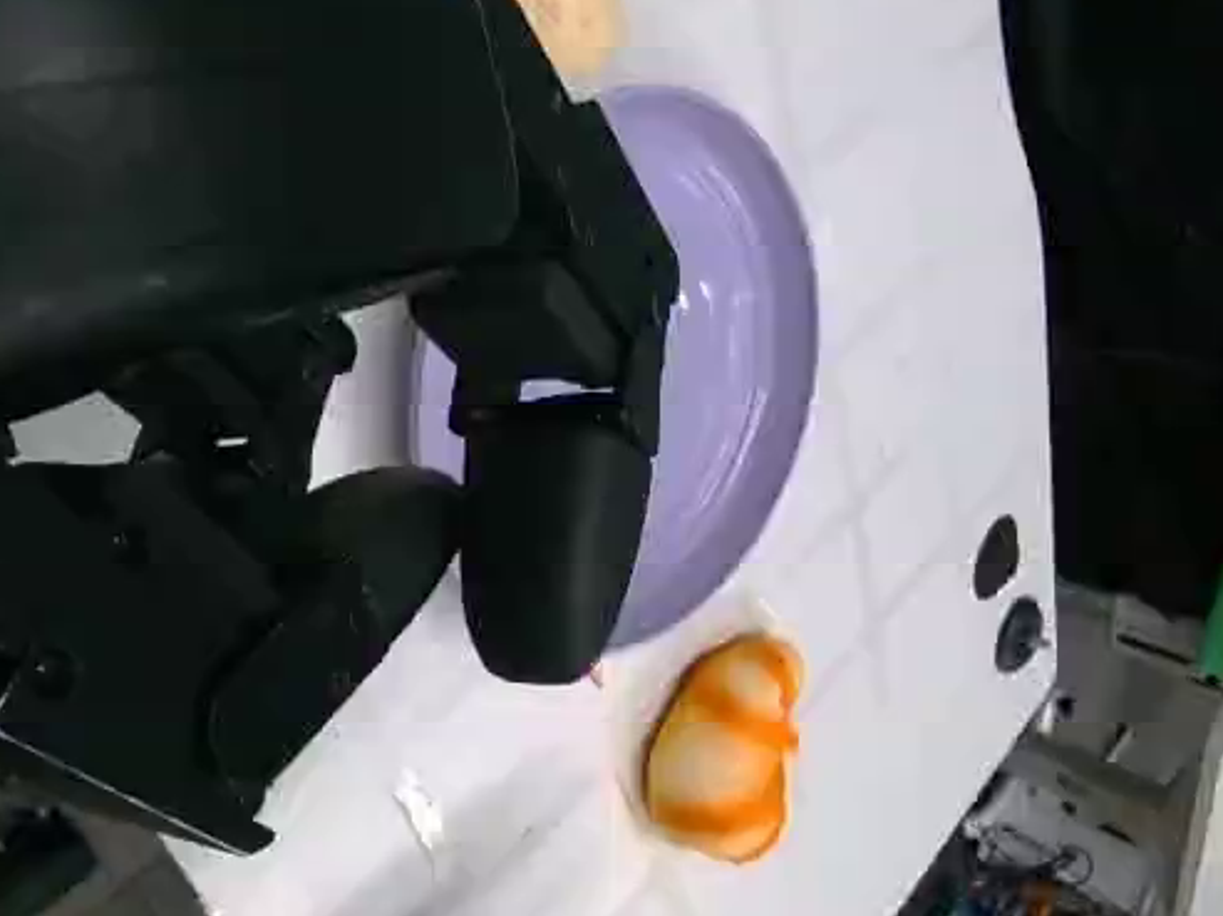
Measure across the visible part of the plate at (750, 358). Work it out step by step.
Actual size ≈ 18.6 cm
Edges: (705, 98), (716, 587)
Size in pixels = √((716 - 705)² + (587 - 98)²) = 489 px
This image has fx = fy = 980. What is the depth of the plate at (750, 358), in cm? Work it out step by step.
Depth = focal length · actual size / size in pixels = 980 · 18.6 / 489 = 37.3 cm
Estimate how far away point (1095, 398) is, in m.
0.832
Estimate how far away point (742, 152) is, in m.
0.347
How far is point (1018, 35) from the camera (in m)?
0.715
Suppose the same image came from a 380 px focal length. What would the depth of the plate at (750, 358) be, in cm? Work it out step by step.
Depth = focal length · actual size / size in pixels = 380 · 18.6 / 489 = 14.5 cm
